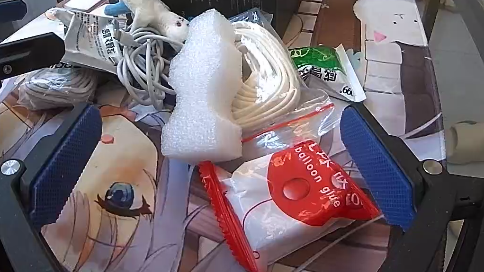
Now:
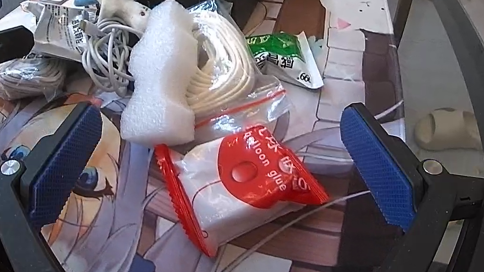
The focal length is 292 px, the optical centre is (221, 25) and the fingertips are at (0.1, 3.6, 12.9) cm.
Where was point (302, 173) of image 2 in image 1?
[354, 189]
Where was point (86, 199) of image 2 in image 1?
[121, 218]
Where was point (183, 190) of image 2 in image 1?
[231, 209]
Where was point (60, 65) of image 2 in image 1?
[91, 76]
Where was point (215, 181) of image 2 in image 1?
[266, 199]
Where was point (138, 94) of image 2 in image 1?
[180, 109]
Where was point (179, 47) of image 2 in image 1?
[225, 59]
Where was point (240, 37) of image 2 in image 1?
[284, 50]
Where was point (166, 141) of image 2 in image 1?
[213, 158]
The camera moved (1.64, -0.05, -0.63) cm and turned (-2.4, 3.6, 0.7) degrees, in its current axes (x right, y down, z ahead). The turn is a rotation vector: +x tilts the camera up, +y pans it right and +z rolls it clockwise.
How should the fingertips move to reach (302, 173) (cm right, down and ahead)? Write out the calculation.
Match in image 1: (354, 189)
Lens distortion: too large to triangulate
Estimated depth ~ 11.7 cm
Right of the camera ~ 3.7 cm
Down from the camera ~ 6.8 cm
From the fingertips = (right, down, depth) - fingertips = (3.7, 6.8, 11.7) - (0.1, 3.6, 12.9) = (3.6, 3.2, -1.2) cm
Between the fingers? no
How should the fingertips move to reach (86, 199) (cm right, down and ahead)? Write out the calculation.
Match in image 1: (121, 218)
Lens distortion: too large to triangulate
Estimated depth ~ 12.8 cm
Right of the camera ~ -7.5 cm
Down from the camera ~ 9.7 cm
From the fingertips = (right, down, depth) - fingertips = (-7.5, 9.7, 12.8) - (0.1, 3.6, 12.9) = (-7.6, 6.1, -0.1) cm
Between the fingers? no
